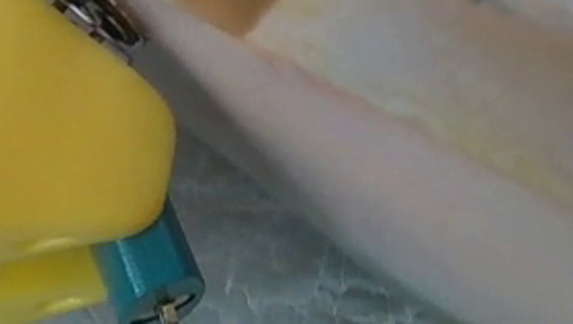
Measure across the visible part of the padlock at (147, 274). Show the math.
True size ≈ 1.1 cm
Edges: (107, 291), (193, 257)
Size in pixels = √((193 - 107)² + (291 - 257)²) = 92 px
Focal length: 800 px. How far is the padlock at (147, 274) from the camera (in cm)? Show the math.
Distance = focal length × true size / size in pixels = 800 × 1.1 / 92 = 9.6 cm
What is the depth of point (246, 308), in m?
0.178
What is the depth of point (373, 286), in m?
0.163
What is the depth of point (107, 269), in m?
0.097
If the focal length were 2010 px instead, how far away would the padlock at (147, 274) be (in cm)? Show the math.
Distance = focal length × true size / size in pixels = 2010 × 1.1 / 92 = 24.0 cm
